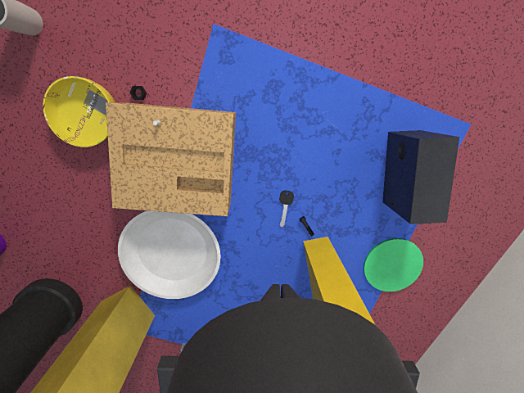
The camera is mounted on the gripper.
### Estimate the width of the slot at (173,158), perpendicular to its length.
0.02 metres

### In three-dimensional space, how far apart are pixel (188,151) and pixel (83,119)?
0.15 metres

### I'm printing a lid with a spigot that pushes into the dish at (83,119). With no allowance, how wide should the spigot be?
0.08 metres

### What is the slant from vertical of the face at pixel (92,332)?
0 deg

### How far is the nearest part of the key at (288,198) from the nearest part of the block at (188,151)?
0.07 metres

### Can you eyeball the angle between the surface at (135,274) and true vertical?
47 deg

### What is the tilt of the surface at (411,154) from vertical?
0 deg

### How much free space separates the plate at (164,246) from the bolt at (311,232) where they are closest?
0.12 metres

